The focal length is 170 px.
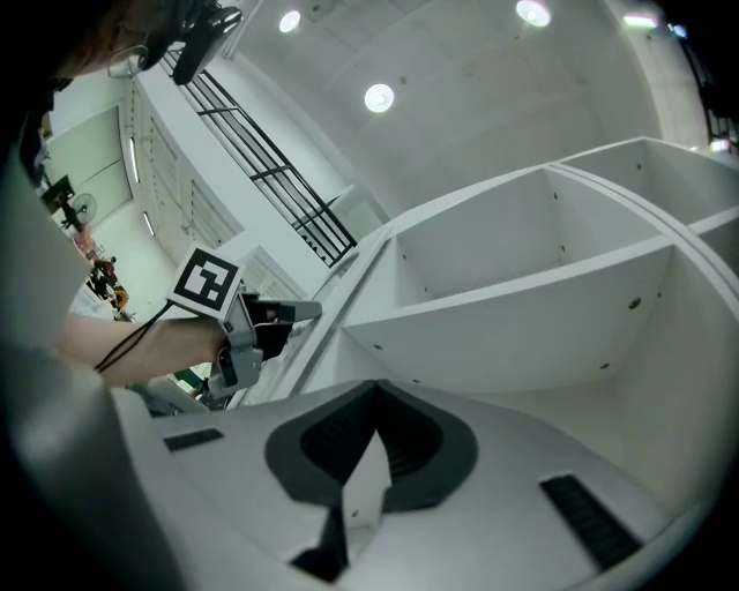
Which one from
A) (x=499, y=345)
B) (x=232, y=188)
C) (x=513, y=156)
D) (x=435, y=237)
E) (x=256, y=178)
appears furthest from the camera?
(x=513, y=156)

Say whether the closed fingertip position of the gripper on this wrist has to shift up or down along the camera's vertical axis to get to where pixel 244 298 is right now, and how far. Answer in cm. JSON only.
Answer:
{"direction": "up", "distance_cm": 4.9}

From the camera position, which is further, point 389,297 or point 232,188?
point 232,188

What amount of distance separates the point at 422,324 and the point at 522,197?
37.1cm

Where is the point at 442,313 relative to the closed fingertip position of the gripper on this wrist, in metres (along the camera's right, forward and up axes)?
(0.076, 0.063, 0.035)

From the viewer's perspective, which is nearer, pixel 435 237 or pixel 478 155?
pixel 435 237

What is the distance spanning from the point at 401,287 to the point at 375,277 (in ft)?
0.297

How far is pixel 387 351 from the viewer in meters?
0.267

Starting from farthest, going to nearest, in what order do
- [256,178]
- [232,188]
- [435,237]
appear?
[256,178] → [232,188] → [435,237]

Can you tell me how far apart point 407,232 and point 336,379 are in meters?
0.390

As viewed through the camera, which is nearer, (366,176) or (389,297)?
(389,297)

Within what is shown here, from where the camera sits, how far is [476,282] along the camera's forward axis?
471mm

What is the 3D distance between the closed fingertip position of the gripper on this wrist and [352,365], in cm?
16.8

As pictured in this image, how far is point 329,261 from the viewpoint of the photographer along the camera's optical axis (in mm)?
2422

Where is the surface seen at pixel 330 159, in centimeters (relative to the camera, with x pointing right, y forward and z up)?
(-91.0, 307.0, 284.1)

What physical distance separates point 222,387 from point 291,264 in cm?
179.3

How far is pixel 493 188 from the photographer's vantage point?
0.982 ft

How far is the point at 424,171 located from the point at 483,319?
4574 millimetres

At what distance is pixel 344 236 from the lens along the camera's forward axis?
2.732 meters

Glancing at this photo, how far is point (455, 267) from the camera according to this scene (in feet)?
1.532

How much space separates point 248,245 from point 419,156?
3930mm

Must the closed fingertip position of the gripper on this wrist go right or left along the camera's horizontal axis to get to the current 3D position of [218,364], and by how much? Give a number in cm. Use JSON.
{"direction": "left", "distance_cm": 16.9}

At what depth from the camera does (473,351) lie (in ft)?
0.635

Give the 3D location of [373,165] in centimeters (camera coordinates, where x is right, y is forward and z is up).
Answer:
(-1.8, 364.8, 312.8)

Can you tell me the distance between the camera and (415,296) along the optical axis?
0.466 meters

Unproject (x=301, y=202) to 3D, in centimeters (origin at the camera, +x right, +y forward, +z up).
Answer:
(-104.7, 225.4, 134.5)

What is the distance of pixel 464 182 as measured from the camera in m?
3.393
